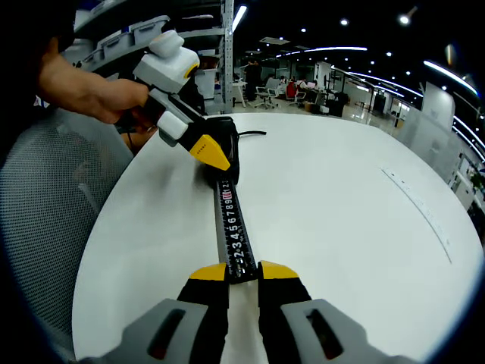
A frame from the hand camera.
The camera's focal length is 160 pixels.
### Work out which of the case at column 233, row 150 and the surface at column 209, row 238 is closer to the camera.
Closer: the surface at column 209, row 238

### Is the blade at column 233, row 236 in front of the surface at column 197, row 84, as seen from the camera? Return a boolean.
true

### Depth reading at the surface at column 324, row 111? Roughly is fine.
Maybe 3913 mm.

### What's the distance to the surface at column 353, row 101 from the camera position? Roughly is fine.
Maybe 4180 mm.

### At what distance from the camera does the surface at column 322, row 94 appear? Roughly is fine.
Looks like 3943 mm.

